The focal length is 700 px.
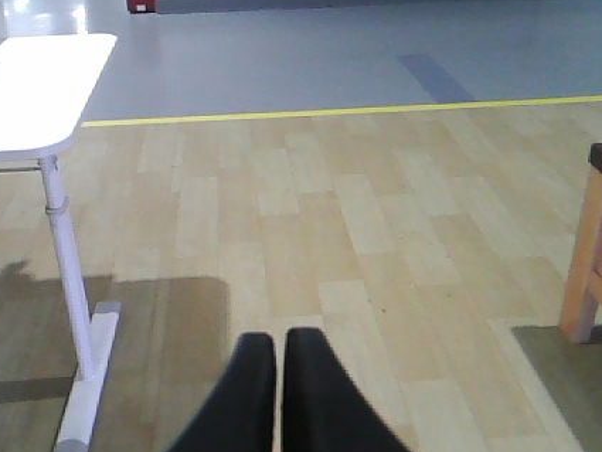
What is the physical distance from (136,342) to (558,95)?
7.248ft

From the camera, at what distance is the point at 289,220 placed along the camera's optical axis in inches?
80.03

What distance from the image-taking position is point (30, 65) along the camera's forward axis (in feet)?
3.808

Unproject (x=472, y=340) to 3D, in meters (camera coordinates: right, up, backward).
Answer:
(0.374, -0.251, -1.549)

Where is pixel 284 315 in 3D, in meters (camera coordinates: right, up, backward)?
(-0.040, -0.209, -1.637)

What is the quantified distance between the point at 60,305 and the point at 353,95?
5.705 feet

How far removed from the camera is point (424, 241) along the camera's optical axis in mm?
1919

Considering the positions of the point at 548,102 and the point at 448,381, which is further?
the point at 548,102

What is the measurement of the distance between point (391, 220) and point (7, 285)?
105.2 centimetres

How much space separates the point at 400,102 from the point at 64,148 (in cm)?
216.4

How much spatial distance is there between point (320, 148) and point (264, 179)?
31.9 cm

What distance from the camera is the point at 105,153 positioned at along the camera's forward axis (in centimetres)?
246.6

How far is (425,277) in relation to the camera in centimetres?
176.9

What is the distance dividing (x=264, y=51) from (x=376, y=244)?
78.00 inches

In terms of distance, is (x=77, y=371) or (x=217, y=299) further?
(x=217, y=299)

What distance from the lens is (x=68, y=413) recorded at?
1311 millimetres

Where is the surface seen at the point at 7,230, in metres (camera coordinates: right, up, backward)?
(-0.845, -0.012, -1.997)

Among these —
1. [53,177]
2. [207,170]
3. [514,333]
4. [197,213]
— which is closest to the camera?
[53,177]

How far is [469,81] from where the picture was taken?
316.8 cm

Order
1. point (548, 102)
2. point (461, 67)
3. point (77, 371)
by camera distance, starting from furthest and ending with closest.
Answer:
point (461, 67), point (548, 102), point (77, 371)

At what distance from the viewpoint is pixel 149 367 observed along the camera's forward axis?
4.866ft

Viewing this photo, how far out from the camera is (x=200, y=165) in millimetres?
2385

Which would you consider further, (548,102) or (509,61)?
(509,61)
